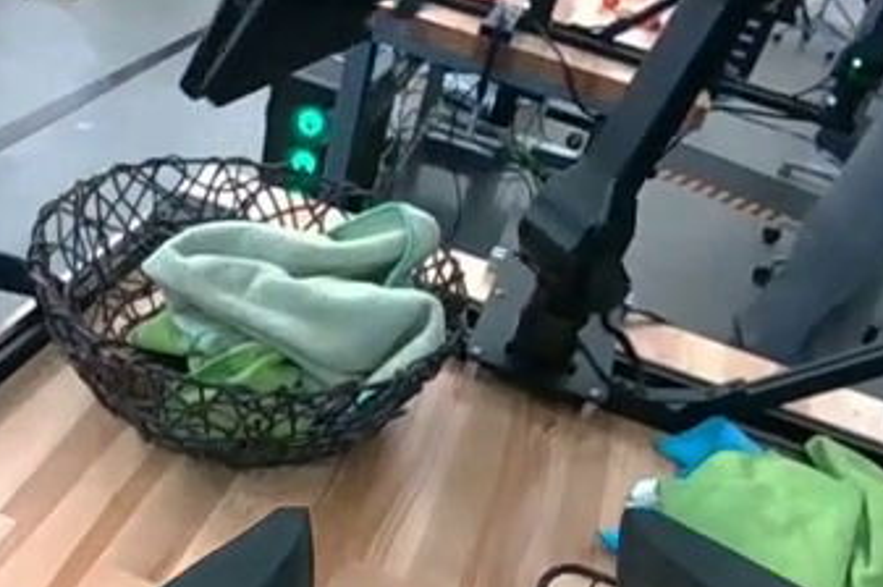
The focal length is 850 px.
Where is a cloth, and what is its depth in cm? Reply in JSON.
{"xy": [297, 310], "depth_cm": 58.0}
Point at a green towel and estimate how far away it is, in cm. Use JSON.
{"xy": [821, 517], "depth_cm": 58.9}
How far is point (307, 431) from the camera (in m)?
0.567
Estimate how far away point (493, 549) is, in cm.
59.9
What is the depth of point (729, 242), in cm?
320.7
